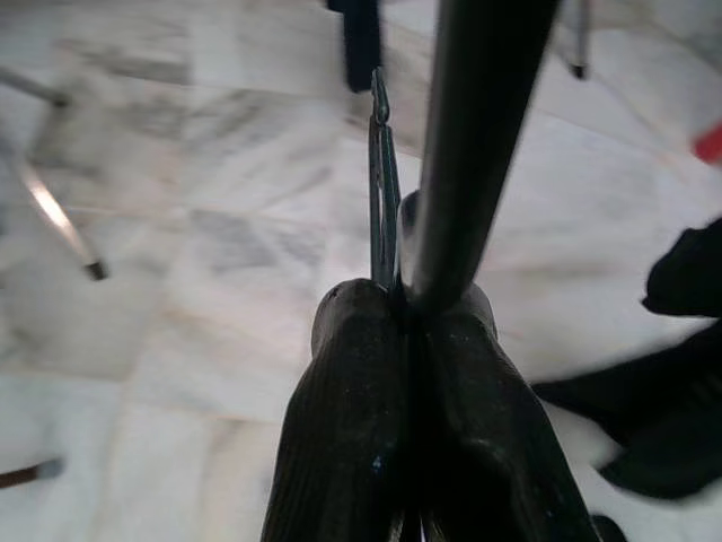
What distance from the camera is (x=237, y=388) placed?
751mm

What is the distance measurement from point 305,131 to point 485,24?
3.047 ft

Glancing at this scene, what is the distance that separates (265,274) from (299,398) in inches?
30.43

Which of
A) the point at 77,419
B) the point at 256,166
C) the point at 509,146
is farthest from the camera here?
the point at 256,166

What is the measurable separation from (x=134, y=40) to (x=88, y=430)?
2.784 ft

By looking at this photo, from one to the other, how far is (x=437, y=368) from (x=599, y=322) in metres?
0.86

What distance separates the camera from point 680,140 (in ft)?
3.14

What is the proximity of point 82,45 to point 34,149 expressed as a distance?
0.30 m

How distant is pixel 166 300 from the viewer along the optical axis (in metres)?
0.80

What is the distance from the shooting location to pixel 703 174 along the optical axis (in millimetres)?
928

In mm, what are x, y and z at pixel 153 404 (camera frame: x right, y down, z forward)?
(-348, 225, 741)

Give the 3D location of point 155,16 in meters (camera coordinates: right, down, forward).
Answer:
(-0.502, -0.596, 1.075)

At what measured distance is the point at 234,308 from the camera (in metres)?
0.80

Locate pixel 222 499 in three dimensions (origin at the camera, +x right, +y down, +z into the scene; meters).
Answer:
(-0.212, 0.343, 0.668)

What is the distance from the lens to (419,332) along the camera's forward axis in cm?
7.0

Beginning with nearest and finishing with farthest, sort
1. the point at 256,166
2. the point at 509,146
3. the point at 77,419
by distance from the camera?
the point at 509,146 → the point at 77,419 → the point at 256,166

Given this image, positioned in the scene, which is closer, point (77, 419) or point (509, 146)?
point (509, 146)

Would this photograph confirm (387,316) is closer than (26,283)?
Yes

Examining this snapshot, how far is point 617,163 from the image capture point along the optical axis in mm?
924

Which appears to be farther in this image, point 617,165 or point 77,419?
point 617,165

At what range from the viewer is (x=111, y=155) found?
900 millimetres

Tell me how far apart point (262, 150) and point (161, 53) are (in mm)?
369

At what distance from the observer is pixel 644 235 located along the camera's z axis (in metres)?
0.87
